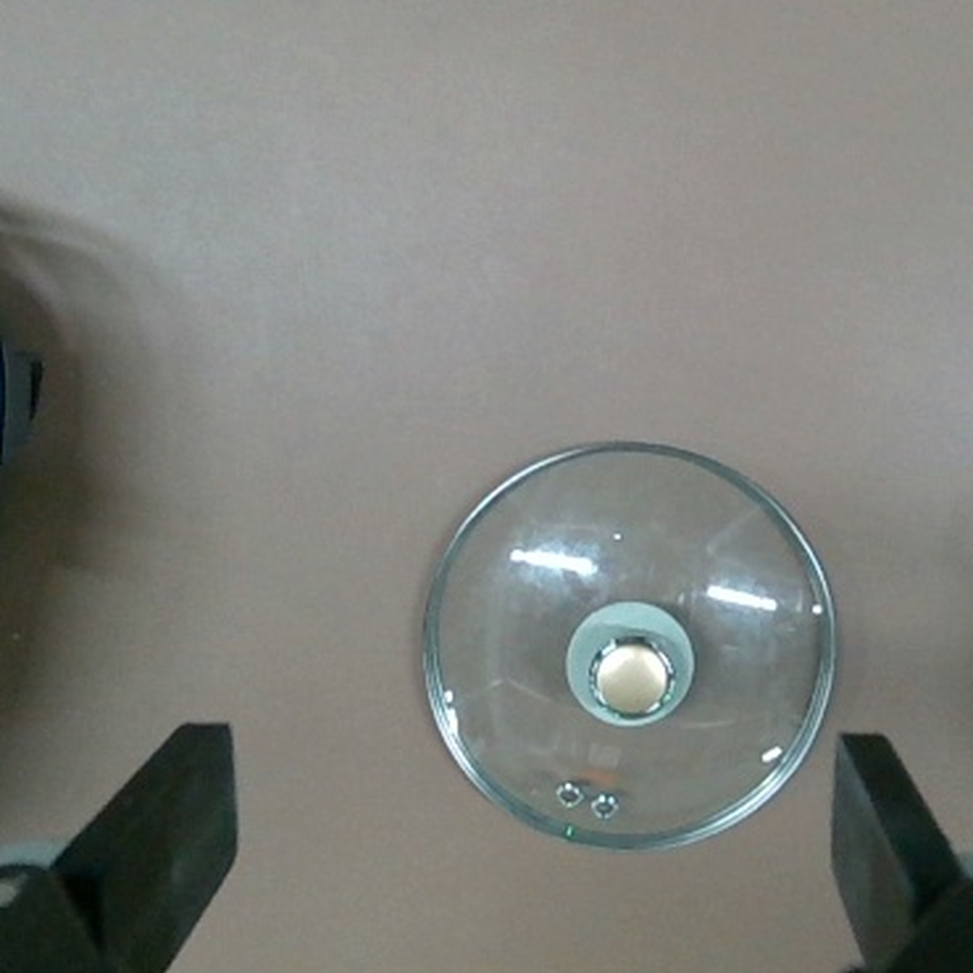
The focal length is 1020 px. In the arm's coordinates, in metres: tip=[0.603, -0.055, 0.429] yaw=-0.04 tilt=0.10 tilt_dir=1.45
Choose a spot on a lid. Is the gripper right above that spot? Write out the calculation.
Lid: at (629, 640)
Where the gripper would land: (579, 515)
Offset right in the picture ~ 0.026 m
Offset up in the picture ~ -0.061 m
Picture right, in the arm's axes = (cos(yaw), sin(yaw)) = (cos(-0.04), sin(-0.04)) = (0.999, -0.040)
Picture up, in the arm's axes = (-sin(yaw), cos(yaw)) = (0.040, 0.999)
Move = offset right * picture right + offset up * picture up = 0.026 * (0.999, -0.040) + (-0.061) * (0.040, 0.999) = (0.024, -0.062) m
Goal = tip + move = (0.603, -0.055) + (0.024, -0.062) = (0.627, -0.117) m
Distance to move = sqrt(0.024**2 + (-0.062)**2) = 0.066 m
Lined up (within 0.02 m)? 0.066 >= 0.02, so no
